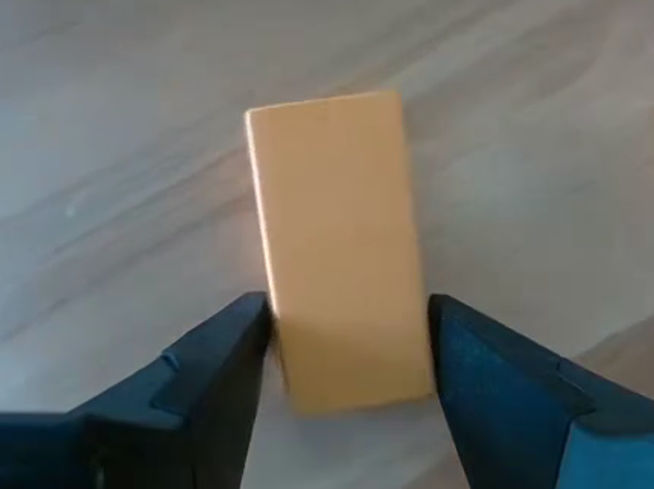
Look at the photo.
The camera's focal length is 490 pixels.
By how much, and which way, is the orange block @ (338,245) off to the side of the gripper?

Close to 0.4 cm to the left.

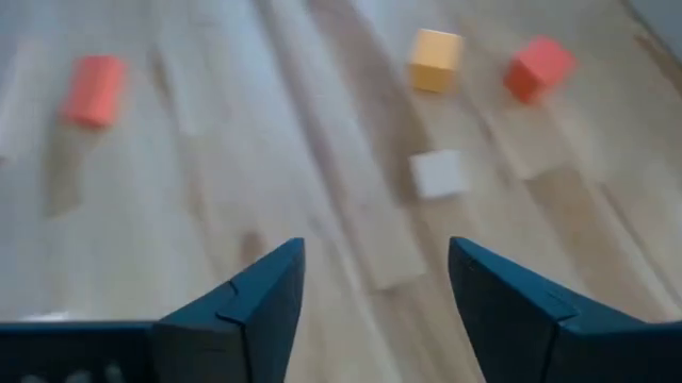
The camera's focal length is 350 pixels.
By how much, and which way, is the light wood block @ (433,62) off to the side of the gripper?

Close to 4.9 cm to the right.

